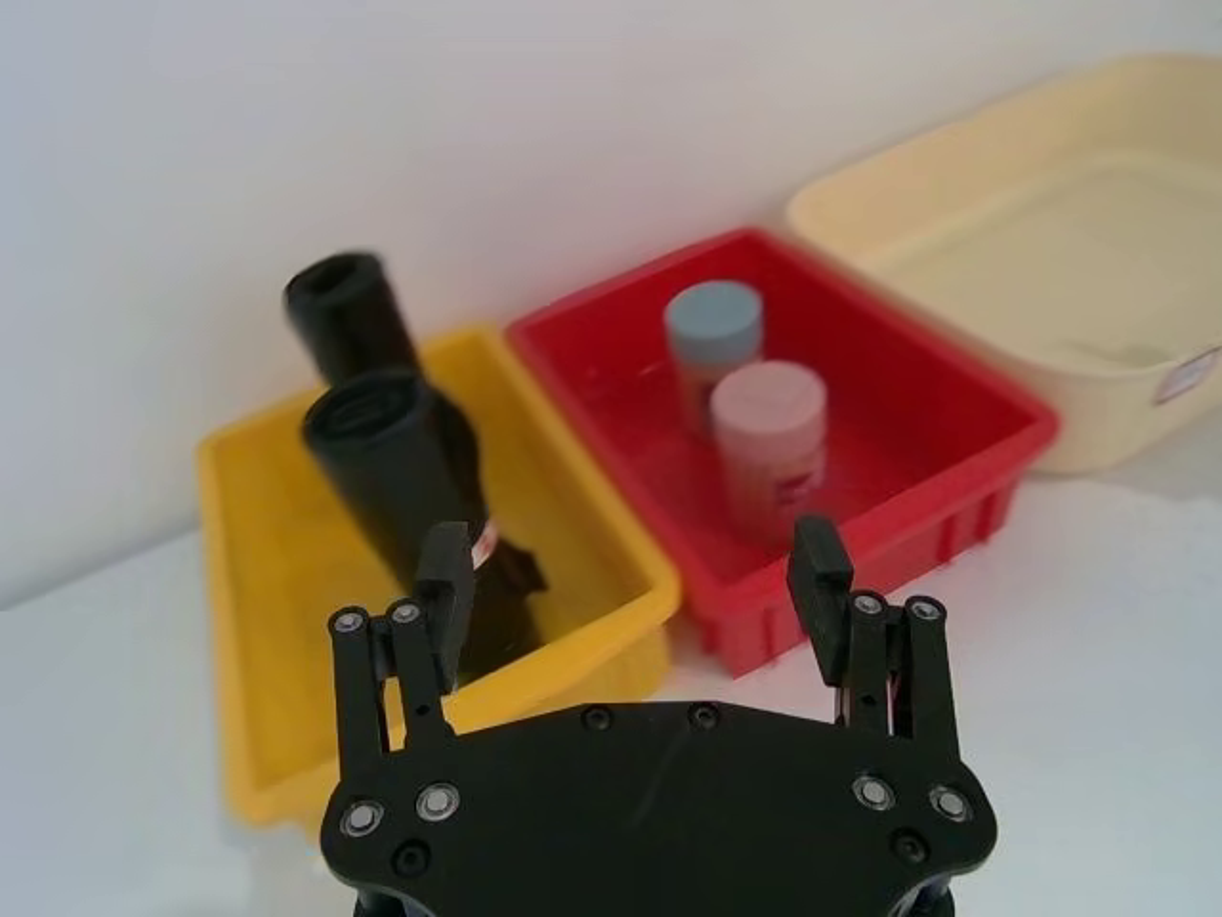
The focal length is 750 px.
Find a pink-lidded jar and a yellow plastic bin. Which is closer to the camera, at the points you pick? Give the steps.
Pink-lidded jar: pixel (770, 405), depth ≈ 34.4 cm
Yellow plastic bin: pixel (1045, 228), depth ≈ 54.6 cm
Depths: 34.4 < 54.6
Answer: pink-lidded jar
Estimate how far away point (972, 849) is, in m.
0.10
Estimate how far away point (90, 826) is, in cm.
34.7
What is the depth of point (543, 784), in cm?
11.0
